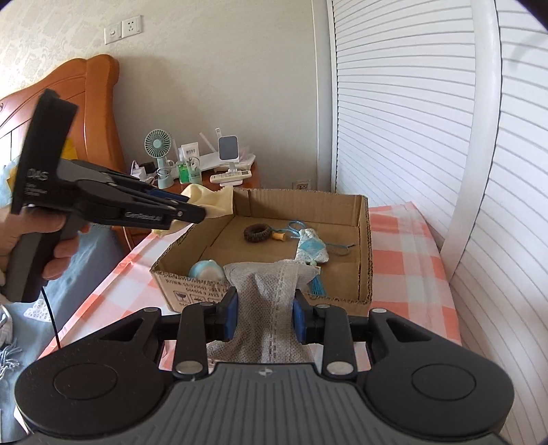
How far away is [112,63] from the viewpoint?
2.195 feet

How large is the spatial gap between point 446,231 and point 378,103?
1.305 ft

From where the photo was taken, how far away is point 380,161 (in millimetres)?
650

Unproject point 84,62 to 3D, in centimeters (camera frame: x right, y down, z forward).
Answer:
(-71.4, -67.9, 63.4)

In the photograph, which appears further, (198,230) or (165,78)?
(165,78)

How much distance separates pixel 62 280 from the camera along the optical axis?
0.520 m

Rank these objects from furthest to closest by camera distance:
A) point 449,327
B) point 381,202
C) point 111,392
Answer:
point 381,202
point 449,327
point 111,392

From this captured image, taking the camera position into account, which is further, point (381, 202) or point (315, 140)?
point (315, 140)

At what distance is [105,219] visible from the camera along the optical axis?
151mm

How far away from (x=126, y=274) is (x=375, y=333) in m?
0.431

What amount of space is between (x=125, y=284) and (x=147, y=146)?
599 millimetres

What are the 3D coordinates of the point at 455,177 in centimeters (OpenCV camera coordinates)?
(34.2, -10.3, 35.9)

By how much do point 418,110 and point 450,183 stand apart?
0.175m

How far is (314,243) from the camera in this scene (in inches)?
14.61

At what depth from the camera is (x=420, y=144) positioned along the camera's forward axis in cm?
45.1

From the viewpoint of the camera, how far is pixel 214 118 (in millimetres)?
941

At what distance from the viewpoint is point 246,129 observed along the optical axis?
0.984 meters
